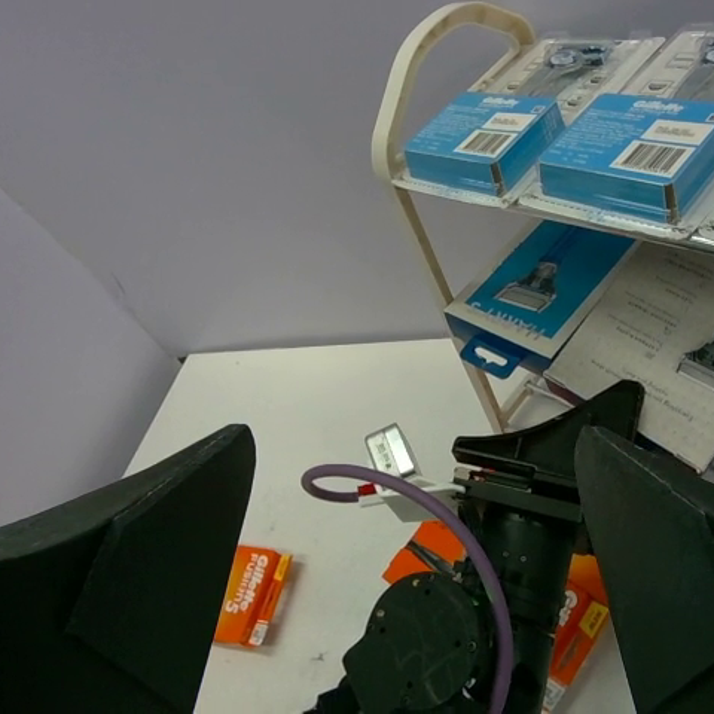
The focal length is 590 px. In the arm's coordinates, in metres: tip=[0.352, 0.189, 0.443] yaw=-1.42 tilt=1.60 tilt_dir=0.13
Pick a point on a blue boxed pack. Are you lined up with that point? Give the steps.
Blue boxed pack: pixel (637, 155)
Spot straight below the gripper: (561, 654)
Offset right in the picture ≈ 0.099 m
Offset up in the picture ≈ 0.189 m
Picture right, in the arm's axes = (cos(yaw), sin(yaw)) = (cos(-1.42), sin(-1.42)) = (0.150, -0.989)
Picture up, in the arm's axes = (-sin(yaw), cos(yaw)) = (0.989, 0.150)
Move = offset right · picture right + offset up · picture up = 0.099 · (0.150, -0.989) + 0.189 · (0.989, 0.150) = (0.202, -0.070) m
Goal = tip + move = (0.352, 0.189) + (0.202, -0.070) = (0.554, 0.119) m
Length of the move = √(0.202² + (-0.070)²) = 0.214 m
Lined up (within 0.02 m)? 0.214 ≥ 0.02, so no
